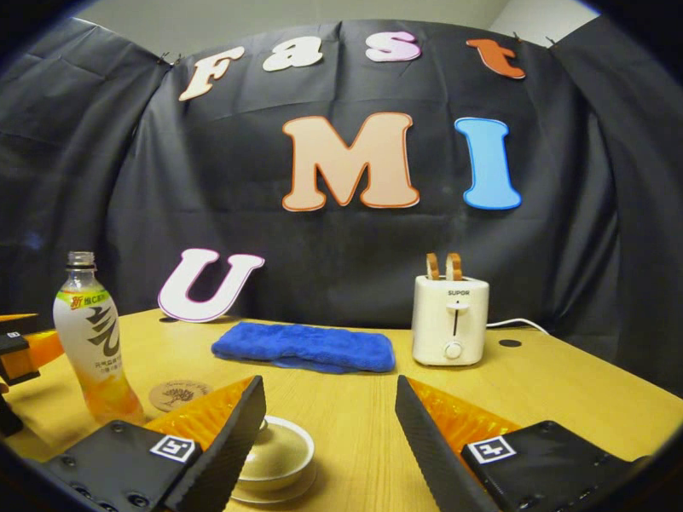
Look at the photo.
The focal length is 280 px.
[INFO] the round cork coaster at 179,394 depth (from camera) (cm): 27.1
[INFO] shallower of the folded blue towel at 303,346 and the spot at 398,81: folded blue towel at 303,346
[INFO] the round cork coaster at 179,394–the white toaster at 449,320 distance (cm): 42.8
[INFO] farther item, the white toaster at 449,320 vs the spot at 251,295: spot at 251,295
